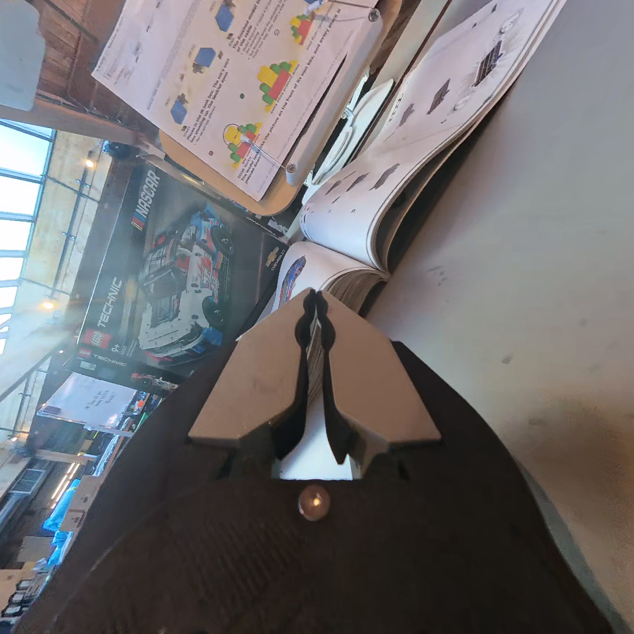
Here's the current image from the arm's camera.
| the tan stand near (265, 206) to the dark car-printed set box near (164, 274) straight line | 23.6 centimeters |
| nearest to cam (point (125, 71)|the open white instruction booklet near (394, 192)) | The open white instruction booklet near (394, 192) |
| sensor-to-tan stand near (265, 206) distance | 38.7 centimeters |
